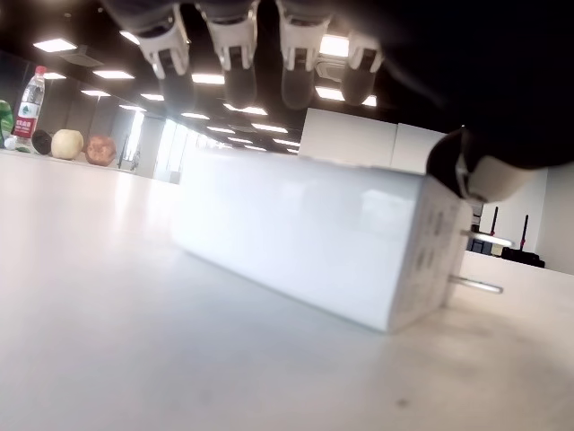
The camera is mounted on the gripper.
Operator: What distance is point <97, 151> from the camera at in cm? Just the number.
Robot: 70.4
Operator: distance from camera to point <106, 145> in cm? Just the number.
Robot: 71.9
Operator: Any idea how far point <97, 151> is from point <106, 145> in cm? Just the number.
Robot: 2.4
